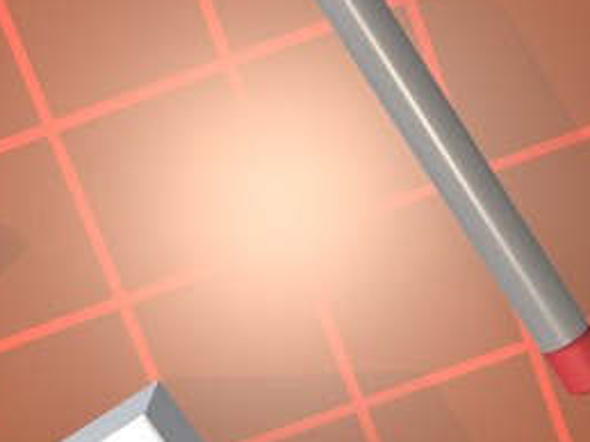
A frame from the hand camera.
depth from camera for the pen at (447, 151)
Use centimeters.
22.4 cm.

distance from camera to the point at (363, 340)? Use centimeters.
24.0 cm.

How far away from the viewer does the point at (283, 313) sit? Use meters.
0.240 m.

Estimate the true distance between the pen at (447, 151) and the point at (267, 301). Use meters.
0.041 m.

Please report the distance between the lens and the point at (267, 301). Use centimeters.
23.9 cm.

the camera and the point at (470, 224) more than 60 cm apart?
No.

